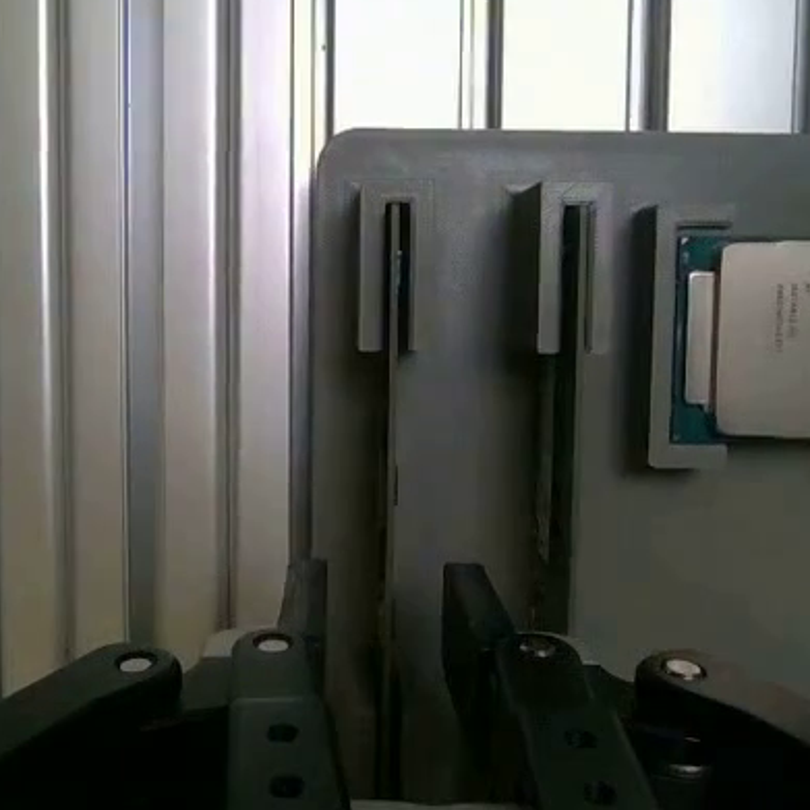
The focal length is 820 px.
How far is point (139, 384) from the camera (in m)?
0.20
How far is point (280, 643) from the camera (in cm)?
11.3
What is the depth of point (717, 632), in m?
0.19
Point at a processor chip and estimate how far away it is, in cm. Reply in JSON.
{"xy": [800, 303], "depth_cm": 17.3}
